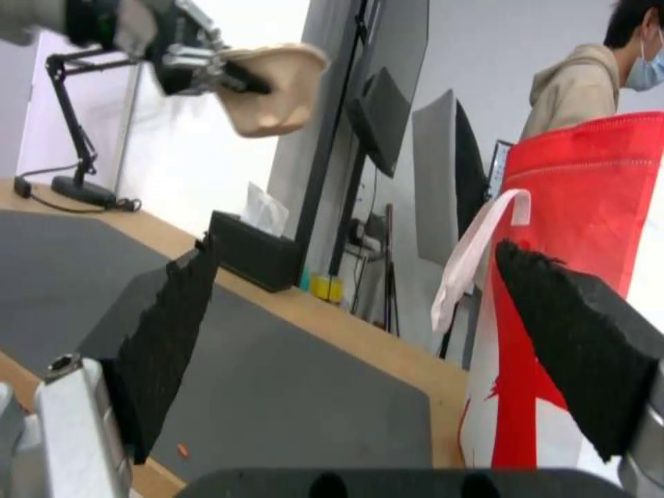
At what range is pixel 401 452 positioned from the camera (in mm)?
410

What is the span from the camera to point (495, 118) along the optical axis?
9.626 feet

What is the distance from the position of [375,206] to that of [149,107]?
2.43 m

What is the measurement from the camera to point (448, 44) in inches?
120.46

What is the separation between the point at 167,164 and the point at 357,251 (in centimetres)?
135.0

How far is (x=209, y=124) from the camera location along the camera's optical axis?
3.423 feet

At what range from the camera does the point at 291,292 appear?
0.87 metres

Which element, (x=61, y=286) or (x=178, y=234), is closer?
(x=61, y=286)

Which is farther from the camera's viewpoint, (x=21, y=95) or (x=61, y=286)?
(x=21, y=95)

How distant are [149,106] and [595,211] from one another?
123.3cm

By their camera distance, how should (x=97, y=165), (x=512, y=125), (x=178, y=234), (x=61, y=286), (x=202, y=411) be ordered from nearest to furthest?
(x=202, y=411), (x=61, y=286), (x=178, y=234), (x=97, y=165), (x=512, y=125)

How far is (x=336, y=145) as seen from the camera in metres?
1.26

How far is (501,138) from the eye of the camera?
114.67 inches

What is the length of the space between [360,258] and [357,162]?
75.3cm

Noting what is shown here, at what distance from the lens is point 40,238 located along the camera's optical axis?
56.8 cm

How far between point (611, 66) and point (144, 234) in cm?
146.5

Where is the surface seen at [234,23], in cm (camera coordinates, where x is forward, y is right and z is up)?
(101.8, -30.1, 52.4)

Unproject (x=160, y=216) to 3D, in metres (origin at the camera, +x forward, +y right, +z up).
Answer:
(1.091, -0.563, 0.086)

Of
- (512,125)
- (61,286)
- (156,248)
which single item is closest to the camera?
(61,286)

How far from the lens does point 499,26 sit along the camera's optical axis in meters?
2.93

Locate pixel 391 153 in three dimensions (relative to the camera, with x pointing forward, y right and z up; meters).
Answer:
(1.495, 0.264, 0.330)

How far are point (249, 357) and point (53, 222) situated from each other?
49.0 cm

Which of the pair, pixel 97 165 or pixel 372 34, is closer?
pixel 372 34
